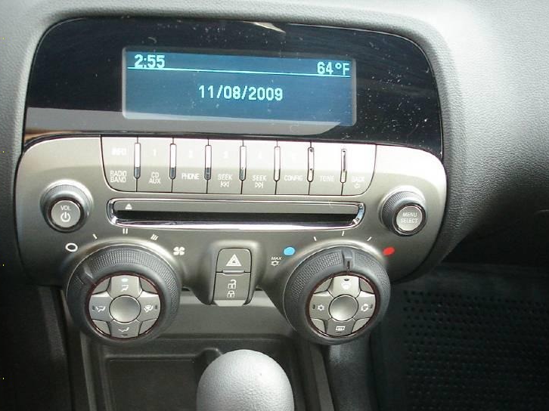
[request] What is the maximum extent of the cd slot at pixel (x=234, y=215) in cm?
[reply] 14.1
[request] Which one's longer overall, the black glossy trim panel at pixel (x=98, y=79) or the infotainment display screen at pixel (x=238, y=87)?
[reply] black glossy trim panel
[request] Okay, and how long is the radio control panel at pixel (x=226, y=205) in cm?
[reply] 23.7
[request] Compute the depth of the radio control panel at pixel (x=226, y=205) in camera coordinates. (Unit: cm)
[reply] 70.1
